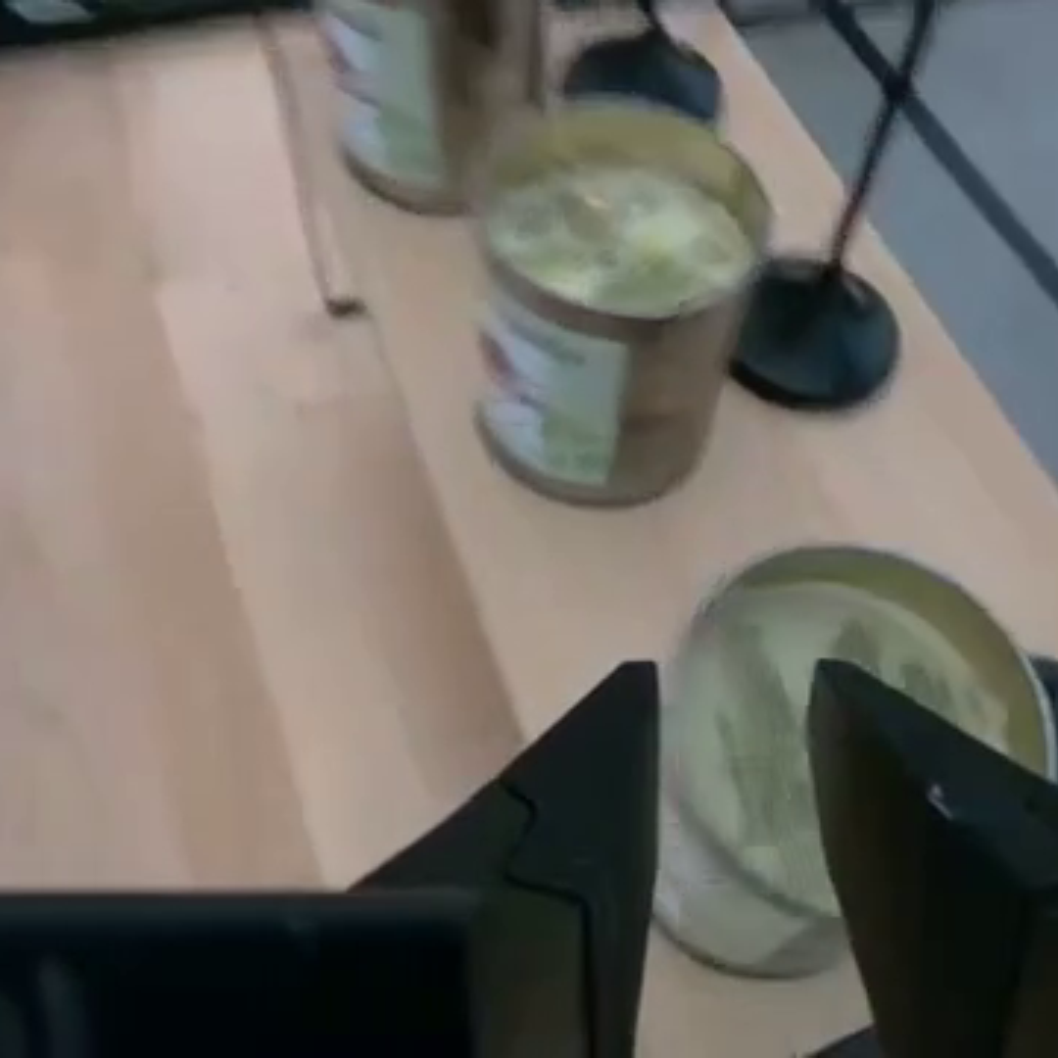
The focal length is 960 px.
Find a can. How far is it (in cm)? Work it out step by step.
Position in the image: (595, 409)
Opposite edges: (539, 489), (659, 108)
Apparent span = √((659 − 539)² + (489 − 108)²) = 399 px
Physical span ≈ 11.3 cm
Distance = focal length × physical span ÷ apparent span = 960 × 11.3 ÷ 399 = 27.2 cm
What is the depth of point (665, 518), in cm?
30.2
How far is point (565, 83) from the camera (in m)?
0.387
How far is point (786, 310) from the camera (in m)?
0.328
